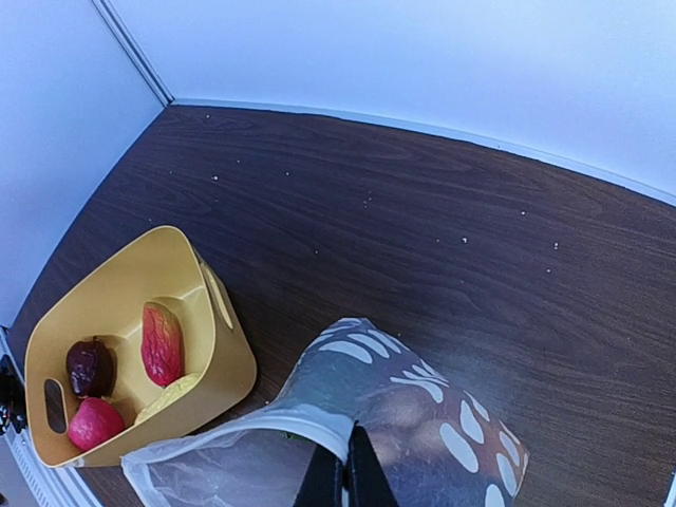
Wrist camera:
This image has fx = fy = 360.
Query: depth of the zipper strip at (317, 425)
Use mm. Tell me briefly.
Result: The zipper strip at (317, 425) sits about 79 mm away.
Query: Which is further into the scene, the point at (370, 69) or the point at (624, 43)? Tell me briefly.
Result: It would be the point at (370, 69).
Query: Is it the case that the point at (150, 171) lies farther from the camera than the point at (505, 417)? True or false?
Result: True.
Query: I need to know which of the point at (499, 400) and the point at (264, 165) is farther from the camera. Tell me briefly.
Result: the point at (264, 165)
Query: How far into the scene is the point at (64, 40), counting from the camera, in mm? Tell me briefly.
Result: 535 mm or so.
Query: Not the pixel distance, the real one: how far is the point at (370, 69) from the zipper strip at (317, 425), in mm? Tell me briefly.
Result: It's about 515 mm.
